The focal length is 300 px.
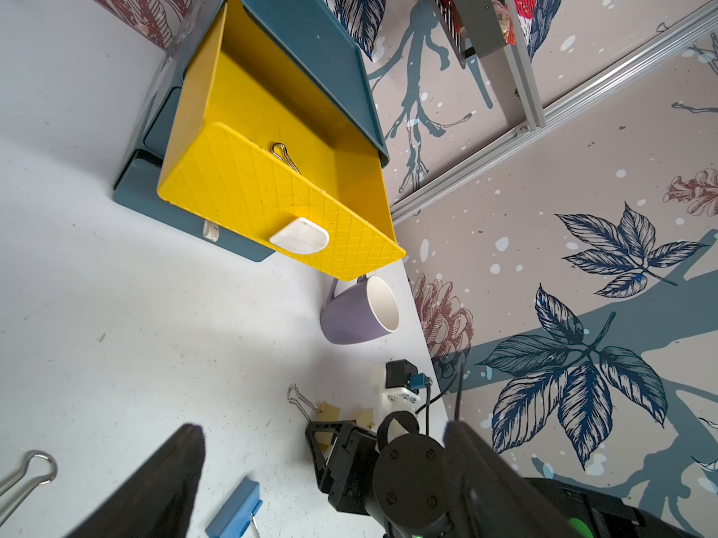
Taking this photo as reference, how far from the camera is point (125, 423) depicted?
0.758ft

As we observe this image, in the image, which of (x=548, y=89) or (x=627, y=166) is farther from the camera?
(x=548, y=89)

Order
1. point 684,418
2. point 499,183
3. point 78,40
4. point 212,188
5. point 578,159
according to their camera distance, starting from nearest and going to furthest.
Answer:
point 212,188, point 78,40, point 684,418, point 578,159, point 499,183

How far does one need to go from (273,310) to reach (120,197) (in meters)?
0.22

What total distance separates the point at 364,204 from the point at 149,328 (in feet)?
0.78

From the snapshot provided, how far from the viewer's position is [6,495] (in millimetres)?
169

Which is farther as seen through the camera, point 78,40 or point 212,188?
point 78,40

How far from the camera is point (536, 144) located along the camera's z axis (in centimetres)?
79.8

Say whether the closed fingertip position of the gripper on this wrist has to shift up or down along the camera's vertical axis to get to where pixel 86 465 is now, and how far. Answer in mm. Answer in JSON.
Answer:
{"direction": "down", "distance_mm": 87}

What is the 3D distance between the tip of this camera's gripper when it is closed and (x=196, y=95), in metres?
0.18

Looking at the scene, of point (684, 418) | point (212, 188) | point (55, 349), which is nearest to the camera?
point (212, 188)

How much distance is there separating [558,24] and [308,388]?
0.78 metres

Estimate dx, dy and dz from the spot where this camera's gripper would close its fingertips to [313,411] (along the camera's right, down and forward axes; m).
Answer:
(-0.051, 0.128, 0.303)

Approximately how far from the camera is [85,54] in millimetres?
319

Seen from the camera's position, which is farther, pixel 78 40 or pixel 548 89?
pixel 548 89

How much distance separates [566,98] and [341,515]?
0.90 m

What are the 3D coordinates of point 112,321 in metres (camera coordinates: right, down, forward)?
(-0.221, 0.044, 0.248)

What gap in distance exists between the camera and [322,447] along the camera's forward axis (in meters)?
0.35

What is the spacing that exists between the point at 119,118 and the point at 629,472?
951 mm

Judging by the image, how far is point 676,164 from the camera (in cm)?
64.5

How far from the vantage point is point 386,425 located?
0.30 metres

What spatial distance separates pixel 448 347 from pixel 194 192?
0.77 metres

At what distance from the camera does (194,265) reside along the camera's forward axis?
1.097 ft

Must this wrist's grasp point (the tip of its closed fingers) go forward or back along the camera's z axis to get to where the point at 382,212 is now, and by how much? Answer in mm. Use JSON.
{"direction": "forward", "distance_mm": 195}

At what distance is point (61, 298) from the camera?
0.22 metres

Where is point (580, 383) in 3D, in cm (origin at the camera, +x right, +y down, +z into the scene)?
(43.6, 21.3, 66.3)

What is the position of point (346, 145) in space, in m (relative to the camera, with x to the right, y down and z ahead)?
(-0.016, -0.137, 0.357)
